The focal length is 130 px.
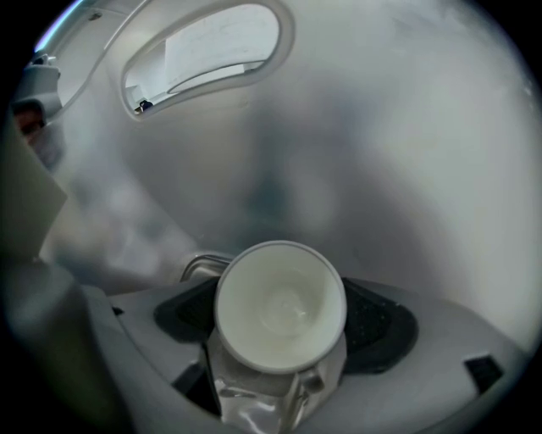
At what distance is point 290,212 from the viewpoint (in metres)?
0.22

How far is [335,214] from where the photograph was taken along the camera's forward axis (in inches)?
8.50

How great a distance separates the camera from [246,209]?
0.22 m

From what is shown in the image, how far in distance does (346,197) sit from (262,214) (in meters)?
0.16

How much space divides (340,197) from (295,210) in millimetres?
88

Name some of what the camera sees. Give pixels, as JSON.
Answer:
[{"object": "cup", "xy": [280, 308]}, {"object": "handle cutout", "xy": [203, 51]}]

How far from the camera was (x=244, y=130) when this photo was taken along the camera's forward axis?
7.15 inches

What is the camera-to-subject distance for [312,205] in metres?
0.22

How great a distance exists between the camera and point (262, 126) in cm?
17.8

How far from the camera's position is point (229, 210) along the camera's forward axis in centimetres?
22.2

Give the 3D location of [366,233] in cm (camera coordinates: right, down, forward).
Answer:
(15.6, 3.0, 19.6)

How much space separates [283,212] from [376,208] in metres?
0.19

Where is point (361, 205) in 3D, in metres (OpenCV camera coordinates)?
(0.163, -0.021, 0.221)

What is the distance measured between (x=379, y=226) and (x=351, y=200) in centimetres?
7.4

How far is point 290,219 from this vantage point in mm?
214
